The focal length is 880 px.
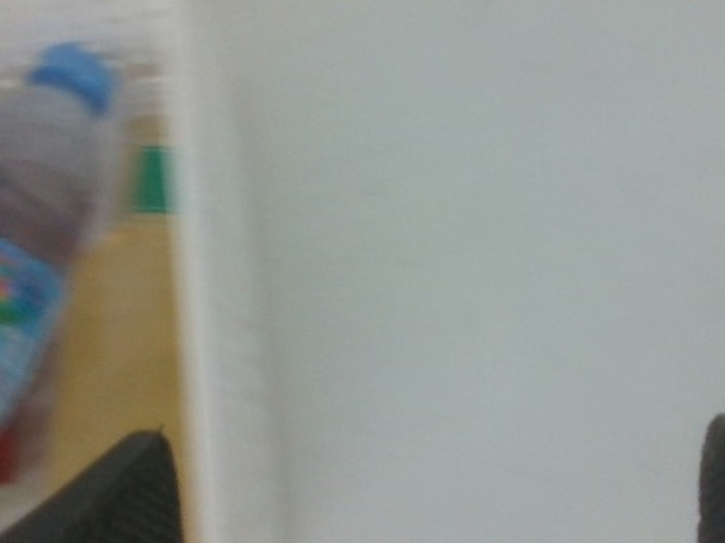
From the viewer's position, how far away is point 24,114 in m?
0.34

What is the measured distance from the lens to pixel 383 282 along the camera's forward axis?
15.12 inches

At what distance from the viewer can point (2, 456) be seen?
35.0 cm

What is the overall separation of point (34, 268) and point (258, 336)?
0.10 m

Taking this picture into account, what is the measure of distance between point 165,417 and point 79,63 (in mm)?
146

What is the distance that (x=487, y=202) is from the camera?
0.39 meters

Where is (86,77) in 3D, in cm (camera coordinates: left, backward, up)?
(10.9, -35.9, 7.8)

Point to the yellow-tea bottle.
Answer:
[133, 282]

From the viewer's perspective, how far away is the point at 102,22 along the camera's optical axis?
34.0 cm

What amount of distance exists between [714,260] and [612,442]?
0.290 ft

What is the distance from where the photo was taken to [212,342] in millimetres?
244

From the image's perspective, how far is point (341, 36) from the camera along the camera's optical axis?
0.41 meters

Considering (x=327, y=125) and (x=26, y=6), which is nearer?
(x=26, y=6)

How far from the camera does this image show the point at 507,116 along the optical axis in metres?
0.39

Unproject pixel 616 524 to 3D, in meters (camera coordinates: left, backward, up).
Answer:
(-0.102, -0.354, -0.102)

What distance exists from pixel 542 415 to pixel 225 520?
17.0 cm

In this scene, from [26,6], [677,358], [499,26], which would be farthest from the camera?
[499,26]

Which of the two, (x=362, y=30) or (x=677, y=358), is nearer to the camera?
(x=677, y=358)
